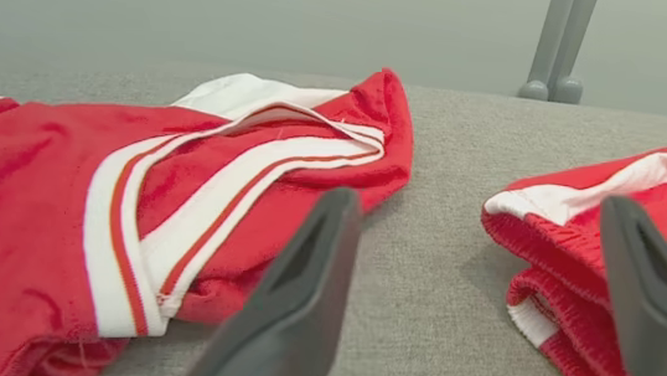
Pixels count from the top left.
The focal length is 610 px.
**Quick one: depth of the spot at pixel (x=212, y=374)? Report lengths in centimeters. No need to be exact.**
7 centimetres.

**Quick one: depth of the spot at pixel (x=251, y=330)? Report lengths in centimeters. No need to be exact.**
8 centimetres.

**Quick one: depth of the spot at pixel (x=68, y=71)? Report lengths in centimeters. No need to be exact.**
38 centimetres.

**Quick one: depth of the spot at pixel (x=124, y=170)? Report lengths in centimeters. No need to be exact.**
23 centimetres.

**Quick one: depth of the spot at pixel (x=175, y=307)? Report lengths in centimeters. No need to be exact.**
21 centimetres.

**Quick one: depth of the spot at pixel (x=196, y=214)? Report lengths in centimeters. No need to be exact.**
23 centimetres.

